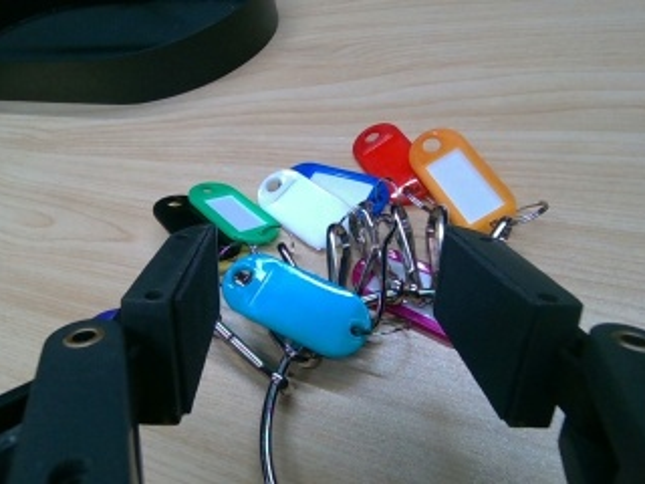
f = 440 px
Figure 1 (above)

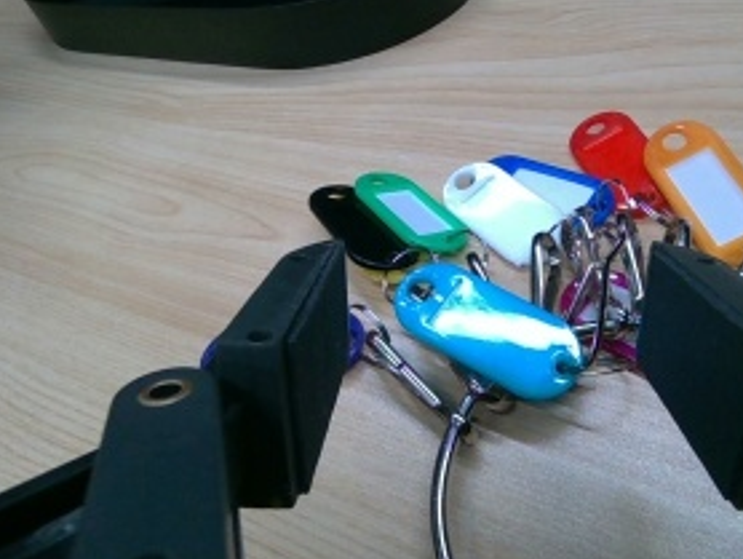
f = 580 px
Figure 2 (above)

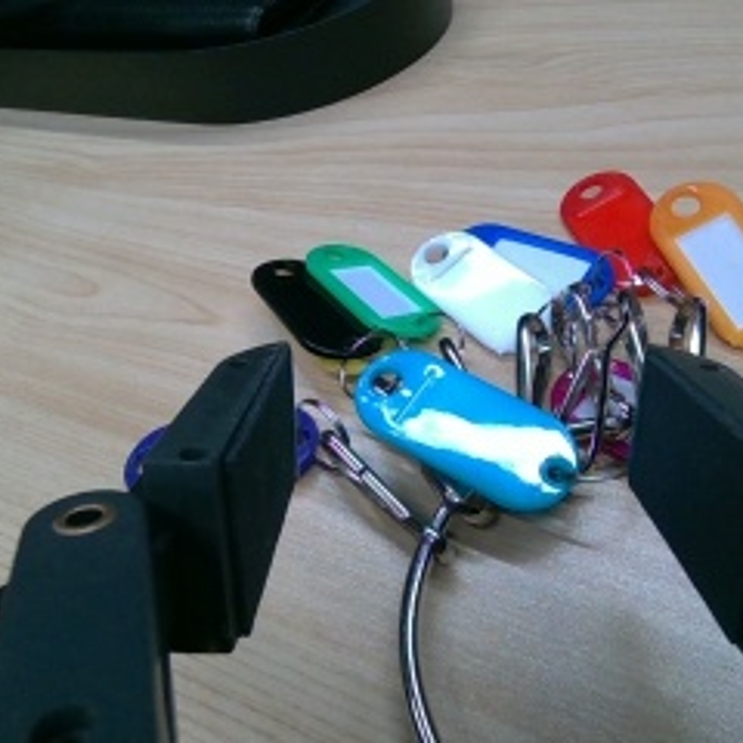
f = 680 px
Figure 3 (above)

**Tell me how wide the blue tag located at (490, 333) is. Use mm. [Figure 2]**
The blue tag located at (490, 333) is roughly 21 mm across.

